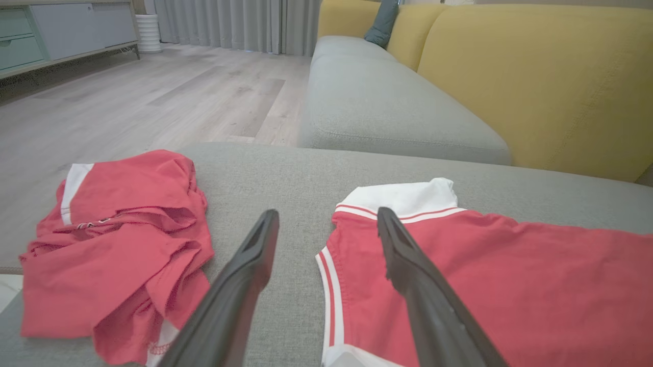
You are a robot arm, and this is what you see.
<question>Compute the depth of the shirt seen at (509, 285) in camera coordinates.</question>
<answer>228 millimetres</answer>
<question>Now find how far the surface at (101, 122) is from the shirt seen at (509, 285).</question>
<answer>1742 millimetres</answer>
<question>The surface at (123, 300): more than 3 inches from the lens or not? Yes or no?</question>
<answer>yes</answer>
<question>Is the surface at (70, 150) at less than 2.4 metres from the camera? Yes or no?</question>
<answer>yes</answer>
